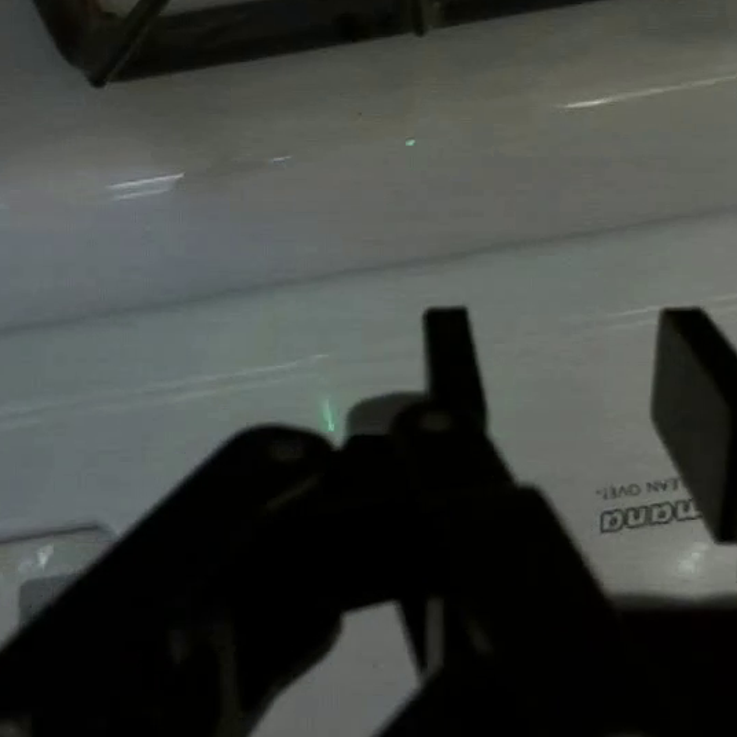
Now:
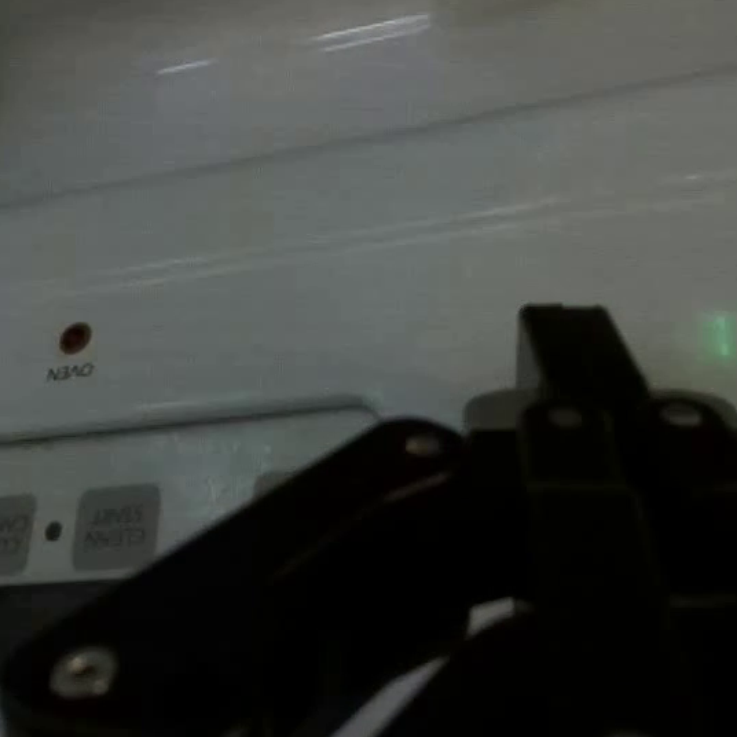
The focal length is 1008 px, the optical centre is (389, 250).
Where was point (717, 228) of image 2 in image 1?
[332, 395]
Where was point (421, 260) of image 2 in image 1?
[137, 418]
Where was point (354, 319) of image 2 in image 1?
[89, 463]
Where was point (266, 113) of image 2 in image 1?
[17, 254]
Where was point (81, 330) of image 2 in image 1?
out of view
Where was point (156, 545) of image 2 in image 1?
out of view
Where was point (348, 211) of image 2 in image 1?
[83, 379]
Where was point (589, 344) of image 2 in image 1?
on the gripper
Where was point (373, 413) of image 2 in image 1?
[104, 532]
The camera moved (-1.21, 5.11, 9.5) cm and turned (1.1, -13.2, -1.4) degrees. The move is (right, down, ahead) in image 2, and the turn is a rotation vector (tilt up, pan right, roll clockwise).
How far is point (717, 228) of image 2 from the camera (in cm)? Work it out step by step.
Same point in image 1: (332, 395)
Lens distortion: small
With the camera's turn undone = (332, 395) rotated by (-1.1, 13.2, 1.4) degrees = (562, 418)
Disparity in y = 418 - 228 = 190 px
Pixels from centre = 418 - 250 = 168 px
Depth = (focal length · move down - pixels from centre · move ahead) / disparity = (1008 · 5.11 - 168 · 9.5) / 190 = (5150.88 - 1596) / 190 = 3554.88 / 190 = 18.7 cm
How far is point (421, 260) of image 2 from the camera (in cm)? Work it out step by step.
Same point in image 1: (137, 418)
Lens distortion: small
With the camera's turn undone = (137, 418) rotated by (-1.1, 13.2, 1.4) degrees = (370, 429)
Disparity in y = 429 - 260 = 169 px
Pixels from centre = 429 - 250 = 179 px
Depth = (focal length · move down - pixels from centre · move ahead) / disparity = (1008 · 5.11 - 179 · 9.5) / 169 = (5150.88 - 1700.5) / 169 = 3450.38 / 169 = 20.4 cm
